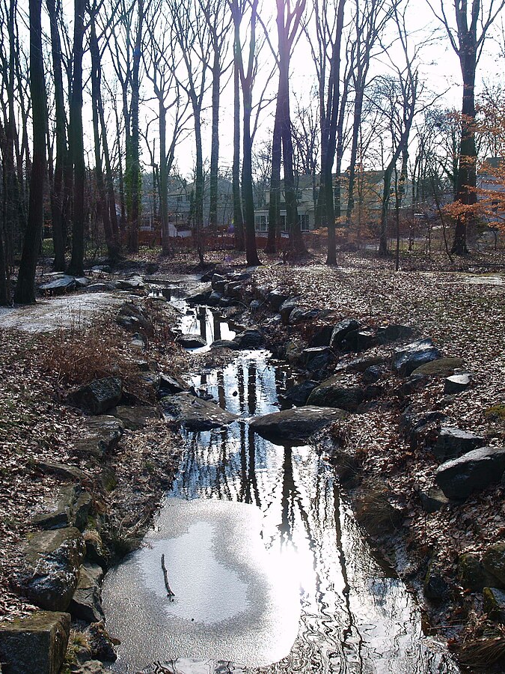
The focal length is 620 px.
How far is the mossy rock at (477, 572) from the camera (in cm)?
466.4
